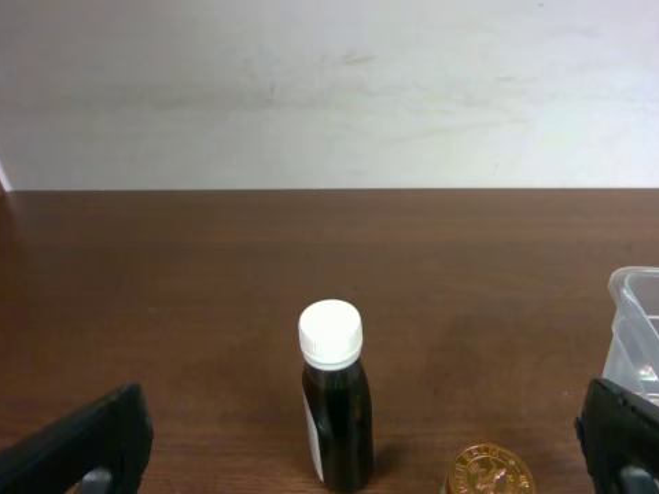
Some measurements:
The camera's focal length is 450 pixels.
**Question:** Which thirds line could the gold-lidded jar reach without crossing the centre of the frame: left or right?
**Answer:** right

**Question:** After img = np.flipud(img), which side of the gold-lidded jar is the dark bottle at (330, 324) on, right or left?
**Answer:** left

